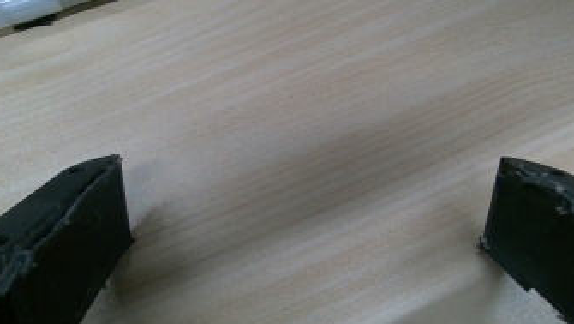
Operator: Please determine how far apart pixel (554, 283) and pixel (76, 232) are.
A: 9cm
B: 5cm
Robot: A: 9cm
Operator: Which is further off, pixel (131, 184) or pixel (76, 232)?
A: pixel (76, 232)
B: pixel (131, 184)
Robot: B: pixel (131, 184)
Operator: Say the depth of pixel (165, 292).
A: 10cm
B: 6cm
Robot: A: 10cm
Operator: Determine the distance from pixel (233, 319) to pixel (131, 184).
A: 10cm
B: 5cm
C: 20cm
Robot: B: 5cm
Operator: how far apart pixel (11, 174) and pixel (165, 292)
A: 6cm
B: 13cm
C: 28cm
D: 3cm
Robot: A: 6cm
